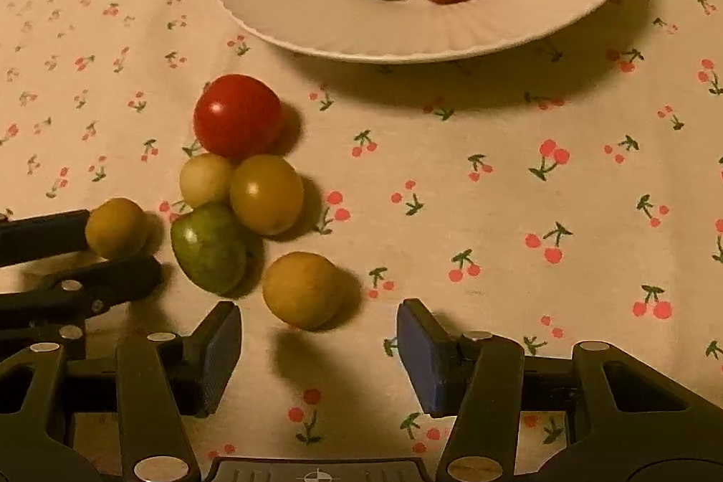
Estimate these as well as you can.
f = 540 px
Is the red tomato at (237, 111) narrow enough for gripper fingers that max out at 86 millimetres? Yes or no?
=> Yes.
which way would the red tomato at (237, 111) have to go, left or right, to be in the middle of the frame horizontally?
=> Right.
